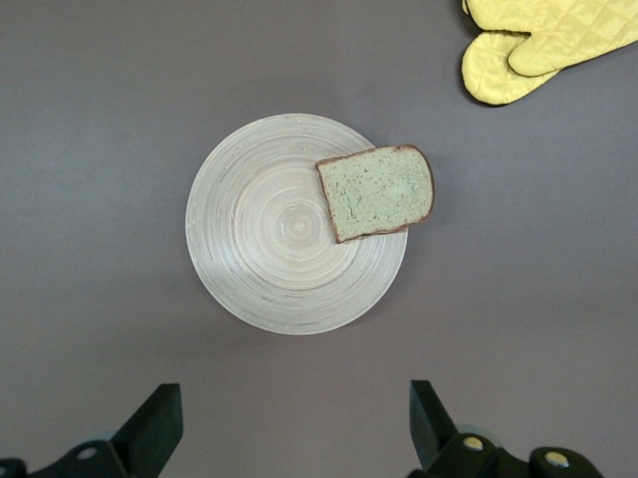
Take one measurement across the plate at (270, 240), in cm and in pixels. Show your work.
Actual size ≈ 30.0 cm
Opposite edges: (250, 124), (332, 329)
Size in pixels = √((332 − 250)² + (329 − 124)²) = 221 px
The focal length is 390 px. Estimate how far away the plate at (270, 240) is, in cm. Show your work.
Distance from the camera = focal length × actual size / size in pixels = 390 × 30.0 / 221 = 52.9 cm
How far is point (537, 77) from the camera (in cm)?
51.0
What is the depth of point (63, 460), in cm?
10.2
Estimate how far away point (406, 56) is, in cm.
53.1
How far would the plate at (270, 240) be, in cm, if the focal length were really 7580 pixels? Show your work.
Distance from the camera = focal length × actual size / size in pixels = 7580 × 30.0 / 221 = 1029.0 cm
